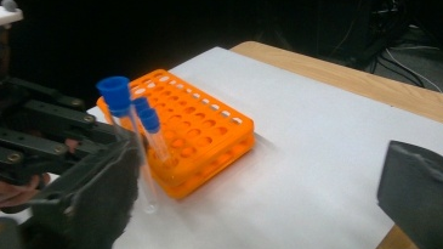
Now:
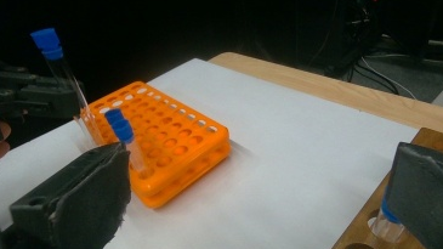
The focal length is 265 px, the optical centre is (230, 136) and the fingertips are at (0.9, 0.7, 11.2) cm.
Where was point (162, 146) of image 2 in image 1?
[185, 136]
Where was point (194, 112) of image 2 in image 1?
[218, 102]
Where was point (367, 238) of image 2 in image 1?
[410, 246]
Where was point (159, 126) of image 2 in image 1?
[182, 116]
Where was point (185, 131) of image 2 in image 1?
[208, 122]
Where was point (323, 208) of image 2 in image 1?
[351, 206]
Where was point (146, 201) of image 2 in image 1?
[169, 191]
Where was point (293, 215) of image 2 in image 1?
[319, 212]
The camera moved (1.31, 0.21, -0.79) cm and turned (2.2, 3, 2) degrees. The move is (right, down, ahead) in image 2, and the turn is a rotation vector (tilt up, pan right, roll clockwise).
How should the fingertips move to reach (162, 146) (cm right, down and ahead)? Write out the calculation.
Match in image 1: (185, 136)
Lens distortion: small
Corrected for the turn = (185, 136) rotated by (-2.2, -3, -2) degrees = (171, 148)
Disparity in x = 171 − 162 = 9 px, too small to triangulate
Depth ≈ 31.4 cm
Right of the camera = (x − centre x) × depth ÷ focal length = (162 − 230) × 31.4 ÷ 265 = -8.1 cm
Down from the camera = (y − centre y) × depth ÷ focal length = (146 − 136) × 31.4 ÷ 265 = 1.2 cm
From the fingertips = (right, down, depth) − fingertips = (-8.1, 1.2, 31.4) − (0.9, 0.7, 11.2) = (-9.0, 0.5, 20.2) cm
Would closing now pinch that exact spot? no
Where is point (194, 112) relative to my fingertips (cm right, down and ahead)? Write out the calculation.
Match in image 1: (218, 102)
Lens distortion: small
Corrected for the turn = (218, 102) rotated by (-2.2, -3, -2) degrees = (203, 113)
Disparity in x = 203 − 194 = 9 px, too small to triangulate
Depth ≈ 35.7 cm
Right of the camera = (x − centre x) × depth ÷ focal length = (194 − 230) × 35.7 ÷ 265 = -4.8 cm
Down from the camera = (y − centre y) × depth ÷ focal length = (112 − 136) × 35.7 ÷ 265 = -3.2 cm
From the fingertips = (right, down, depth) − fingertips = (-4.8, -3.2, 35.7) − (0.9, 0.7, 11.2) = (-5.7, -3.9, 24.5) cm
Would closing now pinch that exact spot? no
